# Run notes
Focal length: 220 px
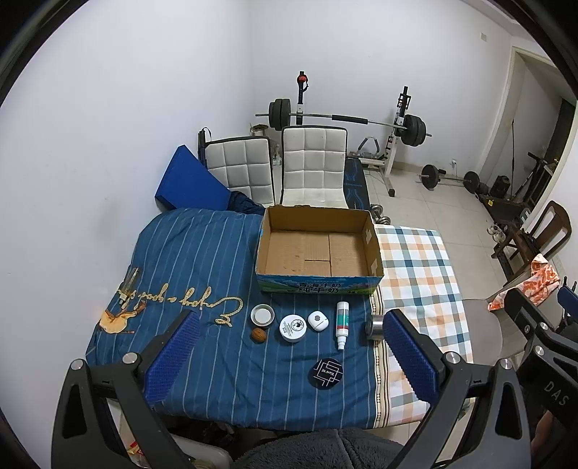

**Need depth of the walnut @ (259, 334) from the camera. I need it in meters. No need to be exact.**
about 0.53m

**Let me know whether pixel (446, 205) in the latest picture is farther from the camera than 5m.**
no

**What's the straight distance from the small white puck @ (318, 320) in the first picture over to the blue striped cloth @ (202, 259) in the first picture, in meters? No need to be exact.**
about 0.41m

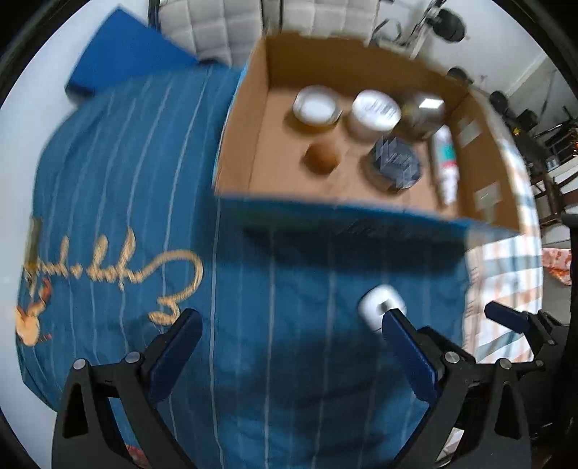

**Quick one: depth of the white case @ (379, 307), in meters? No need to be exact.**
about 0.22m

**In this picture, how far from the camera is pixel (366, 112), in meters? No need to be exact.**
about 0.24m

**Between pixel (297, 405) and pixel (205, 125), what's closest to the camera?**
pixel (297, 405)

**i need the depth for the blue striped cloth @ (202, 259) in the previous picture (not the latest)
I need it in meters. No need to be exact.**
about 0.68m

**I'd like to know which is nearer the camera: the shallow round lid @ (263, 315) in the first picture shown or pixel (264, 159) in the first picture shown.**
the shallow round lid @ (263, 315) in the first picture shown

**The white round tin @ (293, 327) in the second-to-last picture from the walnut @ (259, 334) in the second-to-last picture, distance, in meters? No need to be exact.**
about 0.09m

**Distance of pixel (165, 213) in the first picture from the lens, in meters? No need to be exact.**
about 0.78m

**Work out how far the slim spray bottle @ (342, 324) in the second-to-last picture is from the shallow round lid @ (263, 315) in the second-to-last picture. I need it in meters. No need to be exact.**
about 0.21m

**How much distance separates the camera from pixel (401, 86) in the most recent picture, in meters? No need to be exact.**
about 0.24m

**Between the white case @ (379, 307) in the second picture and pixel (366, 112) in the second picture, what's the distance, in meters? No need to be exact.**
about 0.24m

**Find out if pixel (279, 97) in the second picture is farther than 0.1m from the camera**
yes

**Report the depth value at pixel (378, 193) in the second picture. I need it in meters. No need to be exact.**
about 0.26m

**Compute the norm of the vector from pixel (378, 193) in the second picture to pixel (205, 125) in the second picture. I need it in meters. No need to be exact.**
about 0.25m

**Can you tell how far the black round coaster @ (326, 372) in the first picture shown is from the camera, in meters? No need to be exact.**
about 0.46m

